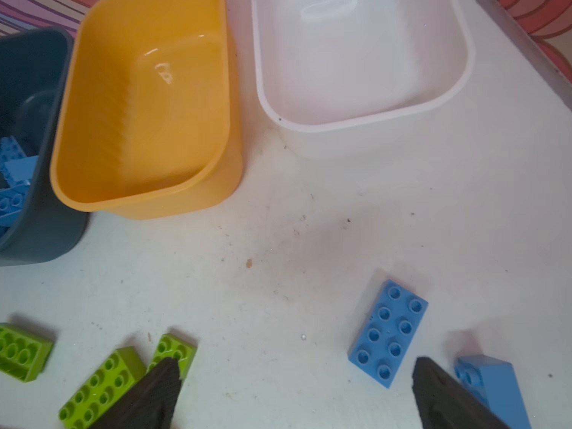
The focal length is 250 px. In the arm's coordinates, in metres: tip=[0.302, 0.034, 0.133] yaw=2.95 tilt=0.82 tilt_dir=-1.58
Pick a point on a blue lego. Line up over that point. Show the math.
Blue lego: at (384, 341)
Where the gripper would land: (318, 342)
Gap right in the image ≈ 0.049 m
Gap up in the image ≈ 0.002 m
Image right, in the arm's axes = (cos(yaw), sin(yaw)) = (cos(2.95), sin(2.95)) = (-0.982, 0.190)
Image up, in the arm's axes = (-sin(yaw), cos(yaw)) = (-0.190, -0.982)
Move = gap right × image right + gap up × image up = 0.049 × (-0.982, 0.190) + 0.002 × (-0.190, -0.982) = (-0.048, 0.007) m
Goal = tip + move = (0.302, 0.034) + (-0.048, 0.007) = (0.254, 0.041) m
Length of the move = √((-0.048)² + 0.007²) = 0.049 m
Lined up before the move (within 0.02 m)? 0.049 ≥ 0.02, so no
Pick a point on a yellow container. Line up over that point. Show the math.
Yellow container: at (146, 156)
Where the gripper would land: (318, 342)
Gap right in the image ≈ -0.182 m
Gap up in the image ≈ 0.179 m
Image right, in the arm's axes = (cos(yaw), sin(yaw)) = (cos(2.95), sin(2.95)) = (-0.982, 0.190)
Image up, in the arm's axes = (-sin(yaw), cos(yaw)) = (-0.190, -0.982)
Move = gap right × image right + gap up × image up = -0.182 × (-0.982, 0.190) + 0.179 × (-0.190, -0.982) = (0.145, -0.210) m
Goal = tip + move = (0.302, 0.034) + (0.145, -0.210) = (0.447, -0.176) m
Length of the move = √(0.145² + (-0.210)²) = 0.255 m
Lined up before the move (within 0.02 m)? 0.255 ≥ 0.02, so no
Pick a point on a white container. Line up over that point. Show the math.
White container: at (361, 64)
Where the gripper would land: (318, 342)
Gap right in the image ≈ 0.058 m
Gap up in the image ≈ 0.258 m
Image right, in the arm's axes = (cos(yaw), sin(yaw)) = (cos(2.95), sin(2.95)) = (-0.982, 0.190)
Image up, in the arm's axes = (-sin(yaw), cos(yaw)) = (-0.190, -0.982)
Move = gap right × image right + gap up × image up = 0.058 × (-0.982, 0.190) + 0.258 × (-0.190, -0.982) = (-0.106, -0.242) m
Goal = tip + move = (0.302, 0.034) + (-0.106, -0.242) = (0.196, -0.208) m
Length of the move = √((-0.106)² + (-0.242)²) = 0.264 m
Lined up before the move (within 0.02 m)? 0.264 ≥ 0.02, so no
